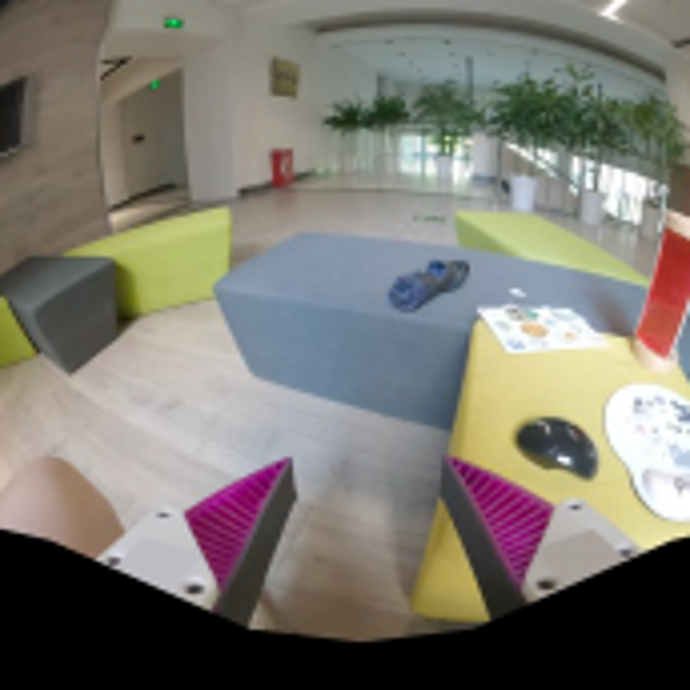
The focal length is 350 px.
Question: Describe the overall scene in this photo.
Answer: This is a bright indoor lounge or lobby with a pale floor and colourful blocky seats. Tall potted plants stand towards the back, near the windows. A two-fingered gripper is in the foreground, close to a yellow surface with a few items on it.

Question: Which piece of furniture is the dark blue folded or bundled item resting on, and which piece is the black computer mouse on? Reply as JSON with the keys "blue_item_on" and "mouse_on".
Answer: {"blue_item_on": "blue-grey block seat", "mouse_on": "yellow block seat or table"}

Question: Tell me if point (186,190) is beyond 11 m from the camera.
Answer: nope

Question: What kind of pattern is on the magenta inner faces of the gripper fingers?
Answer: They have a row of parallel ridges or stripes.

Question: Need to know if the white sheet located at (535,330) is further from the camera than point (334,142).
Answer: nope

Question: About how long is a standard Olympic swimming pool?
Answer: 50 metres

